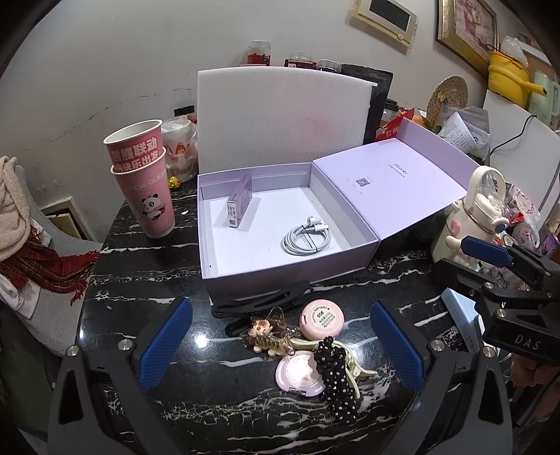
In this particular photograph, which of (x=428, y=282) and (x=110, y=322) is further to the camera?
(x=428, y=282)

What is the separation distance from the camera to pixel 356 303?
0.837 feet

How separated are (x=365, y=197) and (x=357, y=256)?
9.9 cm

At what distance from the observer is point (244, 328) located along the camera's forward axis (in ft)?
0.740

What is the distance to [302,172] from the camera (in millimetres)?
406

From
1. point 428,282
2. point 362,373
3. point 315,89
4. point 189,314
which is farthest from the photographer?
point 315,89

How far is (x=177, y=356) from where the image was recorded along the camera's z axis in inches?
7.52

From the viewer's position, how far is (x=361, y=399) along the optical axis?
0.550 ft

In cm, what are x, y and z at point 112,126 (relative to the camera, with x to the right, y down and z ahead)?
(-50.6, -33.6, 43.9)

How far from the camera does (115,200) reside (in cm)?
60.9

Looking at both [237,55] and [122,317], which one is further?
[237,55]

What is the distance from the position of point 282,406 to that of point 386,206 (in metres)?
0.289

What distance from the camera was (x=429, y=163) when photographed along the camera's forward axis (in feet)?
1.066

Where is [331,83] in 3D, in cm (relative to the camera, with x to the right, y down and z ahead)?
(9.7, -28.7, 31.8)

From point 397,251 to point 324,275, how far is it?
0.153 metres

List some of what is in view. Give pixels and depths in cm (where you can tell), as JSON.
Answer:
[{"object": "polka-dot clip", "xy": [337, 382], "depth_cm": 16.2}, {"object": "round pink compact", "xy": [298, 375], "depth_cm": 18.1}, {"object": "coiled white cable", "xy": [306, 238]}, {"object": "open lilac box", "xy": [224, 275], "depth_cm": 20.9}, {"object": "black hair clip", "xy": [258, 300], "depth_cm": 23.4}, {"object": "cat-shaped clip", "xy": [260, 333], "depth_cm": 18.9}]

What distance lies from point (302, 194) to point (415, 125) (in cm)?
29.7

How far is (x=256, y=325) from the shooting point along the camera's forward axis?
0.194m
